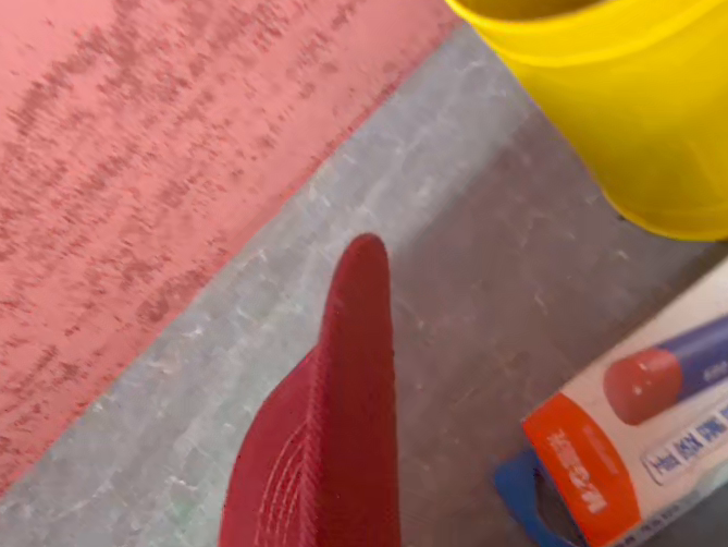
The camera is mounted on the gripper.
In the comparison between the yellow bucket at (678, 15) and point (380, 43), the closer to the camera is the yellow bucket at (678, 15).
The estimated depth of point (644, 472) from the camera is 22.3cm.
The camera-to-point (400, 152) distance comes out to 36.4cm.
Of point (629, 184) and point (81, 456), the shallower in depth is point (629, 184).
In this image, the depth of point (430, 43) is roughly 37.2cm.
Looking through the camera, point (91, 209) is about 37.0cm away.
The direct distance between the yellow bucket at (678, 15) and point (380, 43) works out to 20.6cm.
